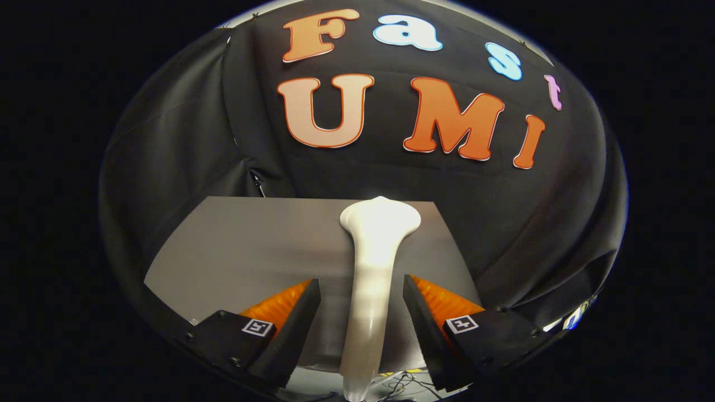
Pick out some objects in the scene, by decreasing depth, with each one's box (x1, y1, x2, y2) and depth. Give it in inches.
orange letter: [278, 74, 374, 148], 19.2 in
orange letter: [403, 77, 504, 161], 18.4 in

